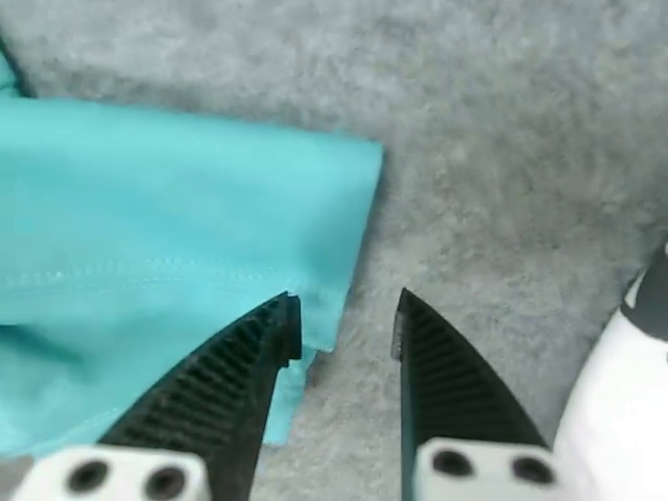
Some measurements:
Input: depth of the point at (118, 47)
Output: 4.1 inches
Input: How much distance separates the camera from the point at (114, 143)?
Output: 4.3 inches
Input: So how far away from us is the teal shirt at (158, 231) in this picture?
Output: 4.9 inches
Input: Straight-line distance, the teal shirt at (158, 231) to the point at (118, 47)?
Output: 1.7 inches
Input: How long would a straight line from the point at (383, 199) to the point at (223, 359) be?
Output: 2.2 inches
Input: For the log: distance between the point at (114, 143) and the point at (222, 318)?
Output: 2.2 inches
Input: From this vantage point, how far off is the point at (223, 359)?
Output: 4.1 inches
